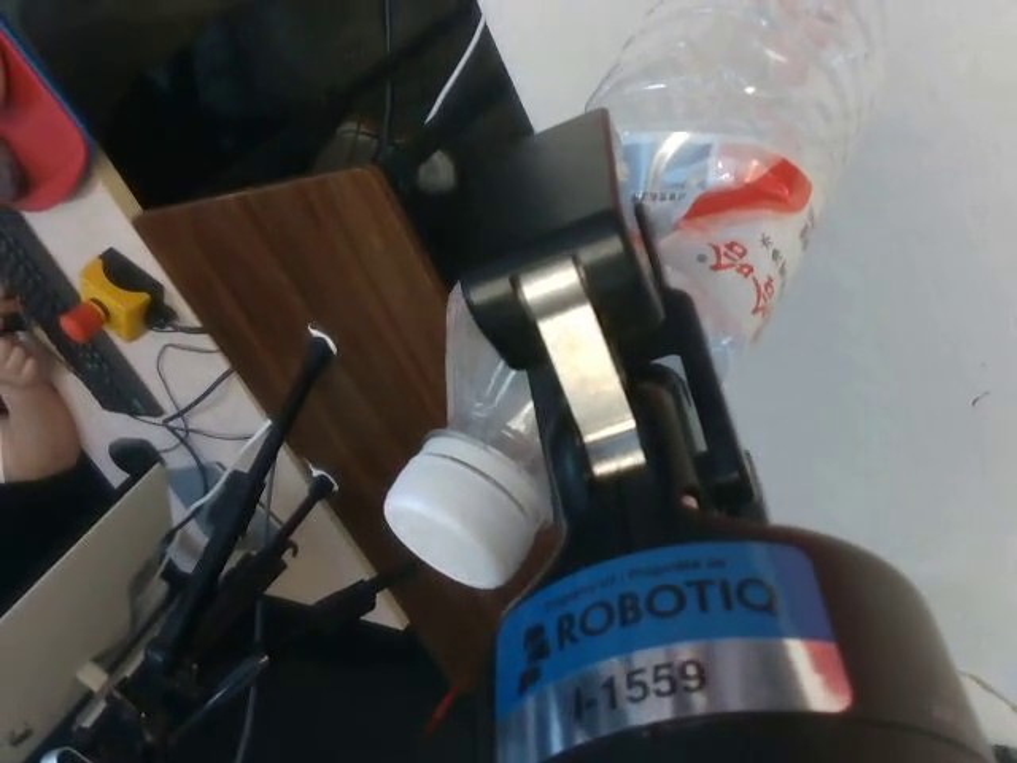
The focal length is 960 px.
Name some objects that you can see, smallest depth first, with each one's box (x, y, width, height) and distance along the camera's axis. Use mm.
1. brown wooden board: [135, 170, 420, 512]; 881 mm
2. black metal stand: [146, 329, 189, 351]; 923 mm
3. red mouse pad: [0, 25, 89, 186]; 1032 mm
4. black keyboard: [0, 210, 164, 206]; 1281 mm

